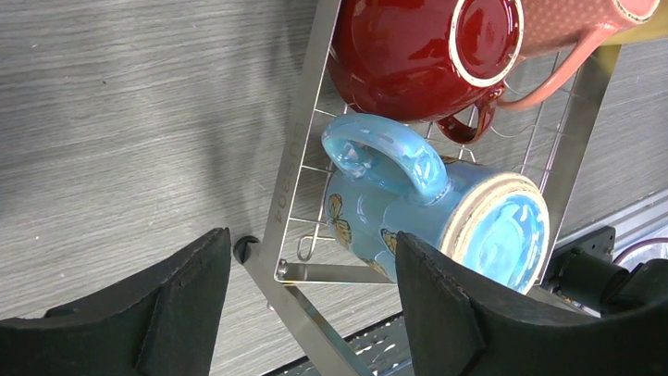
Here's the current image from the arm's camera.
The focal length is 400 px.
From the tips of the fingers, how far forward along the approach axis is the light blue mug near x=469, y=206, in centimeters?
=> 3.3 cm
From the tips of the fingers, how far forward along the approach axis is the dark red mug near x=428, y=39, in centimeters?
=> 10.8 cm
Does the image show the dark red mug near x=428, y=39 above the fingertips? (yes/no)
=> yes
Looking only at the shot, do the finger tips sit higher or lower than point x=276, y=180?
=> lower
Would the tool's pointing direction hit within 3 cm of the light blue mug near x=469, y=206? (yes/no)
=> no
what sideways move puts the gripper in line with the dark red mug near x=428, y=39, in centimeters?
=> right 5.9 cm
